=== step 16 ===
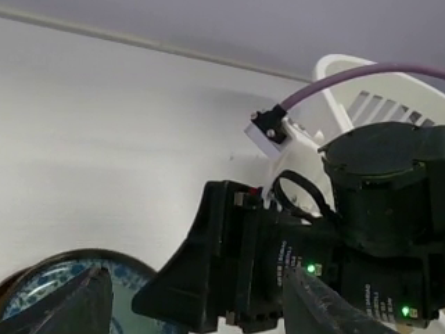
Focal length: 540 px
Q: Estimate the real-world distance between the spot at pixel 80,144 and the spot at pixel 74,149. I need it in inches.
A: 0.4
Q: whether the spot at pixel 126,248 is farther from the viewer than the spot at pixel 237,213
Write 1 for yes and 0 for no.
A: 1
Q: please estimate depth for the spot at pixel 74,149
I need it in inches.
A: 22.5
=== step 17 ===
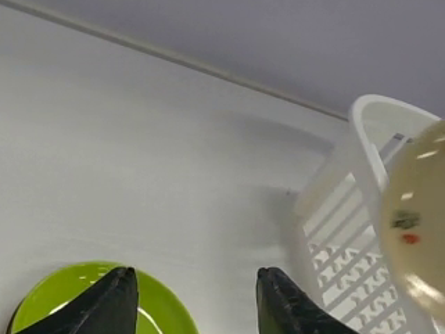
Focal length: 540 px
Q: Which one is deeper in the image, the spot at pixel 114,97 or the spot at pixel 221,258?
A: spot at pixel 114,97
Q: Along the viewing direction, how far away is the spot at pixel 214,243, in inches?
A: 22.4
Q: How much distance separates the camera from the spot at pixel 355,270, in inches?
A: 25.4
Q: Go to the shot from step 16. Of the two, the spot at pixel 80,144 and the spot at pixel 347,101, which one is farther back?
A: spot at pixel 347,101
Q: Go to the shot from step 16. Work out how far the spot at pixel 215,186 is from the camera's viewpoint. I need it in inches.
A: 13.7
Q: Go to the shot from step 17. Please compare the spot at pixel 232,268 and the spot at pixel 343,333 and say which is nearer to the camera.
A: spot at pixel 343,333
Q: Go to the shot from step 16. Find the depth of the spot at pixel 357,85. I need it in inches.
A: 26.6
